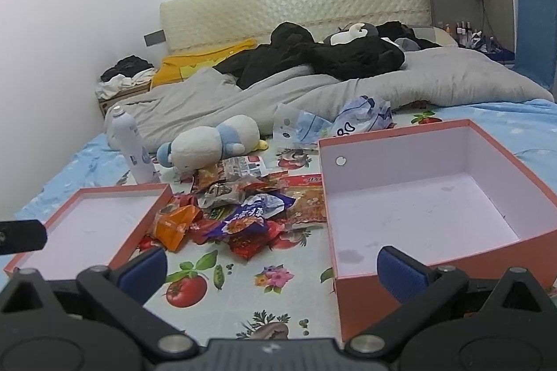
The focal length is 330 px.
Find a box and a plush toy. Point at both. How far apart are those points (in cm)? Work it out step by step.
Box: at (442, 194), depth ≈ 56.4 cm
Plush toy: at (202, 145), depth ≈ 77.2 cm
Gap across the image ≈ 50.3 cm
Depth gap = 77.2 - 56.4 = 20.8 cm
Straight-line distance = √(gap across the image² + depth gap²) = √(50.3² + 20.8²) = 54.4 cm
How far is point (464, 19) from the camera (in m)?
1.852
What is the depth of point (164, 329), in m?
0.060
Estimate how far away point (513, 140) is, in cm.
65.8
